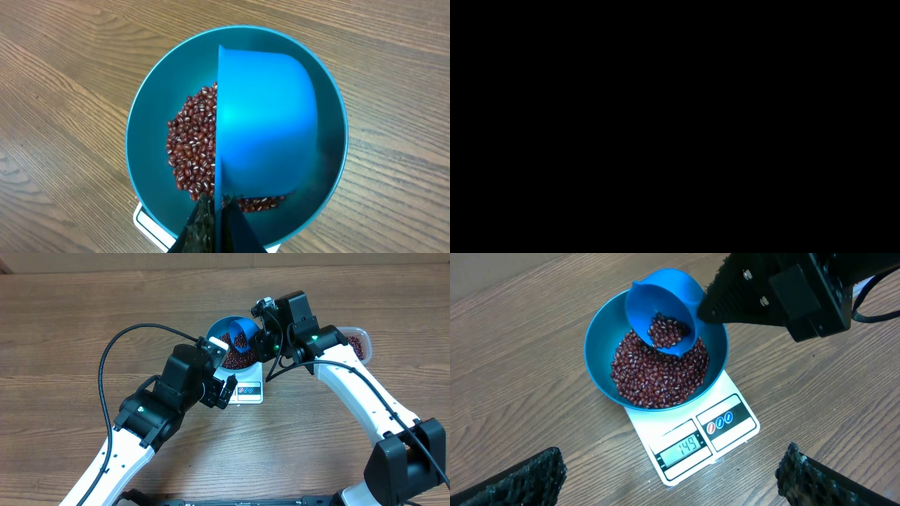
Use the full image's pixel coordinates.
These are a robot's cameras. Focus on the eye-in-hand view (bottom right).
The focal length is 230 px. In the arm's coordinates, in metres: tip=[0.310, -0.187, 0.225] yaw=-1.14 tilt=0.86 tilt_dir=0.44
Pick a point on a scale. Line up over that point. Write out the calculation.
Scale: pixel (732, 421)
Going straight down, the gripper lands at: (676, 471)
Offset right in the image ≈ 0.077 m
Offset up in the image ≈ 0.064 m
Image right, in the arm's axes = (cos(yaw), sin(yaw)) = (cos(-1.14), sin(-1.14)) = (0.418, -0.909)
Image up, in the arm's axes = (-sin(yaw), cos(yaw)) = (0.909, 0.418)
Move = offset right × image right + offset up × image up = 0.077 × (0.418, -0.909) + 0.064 × (0.909, 0.418) = (0.090, -0.043) m
New position = tip + move = (0.310, -0.187) + (0.090, -0.043) = (0.400, -0.230) m
Length of the move = √(0.090² + (-0.043)²) = 0.100 m
Lined up to begin with (within 0.02 m)? 0.100 ≥ 0.02, so no
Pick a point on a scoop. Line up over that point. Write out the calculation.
Scoop: pixel (660, 316)
Going straight down, the gripper lands at: (676, 471)
Offset right in the image ≈ -0.019 m
Offset up in the image ≈ 0.166 m
Image right, in the arm's axes = (cos(yaw), sin(yaw)) = (cos(-1.14), sin(-1.14)) = (0.418, -0.909)
Image up, in the arm's axes = (-sin(yaw), cos(yaw)) = (0.909, 0.418)
Move = offset right × image right + offset up × image up = -0.019 × (0.418, -0.909) + 0.166 × (0.909, 0.418) = (0.143, 0.087) m
New position = tip + move = (0.310, -0.187) + (0.143, 0.087) = (0.453, -0.100) m
Length of the move = √(0.143² + 0.087²) = 0.167 m
Lined up to begin with (within 0.02 m)? 0.167 ≥ 0.02, so no
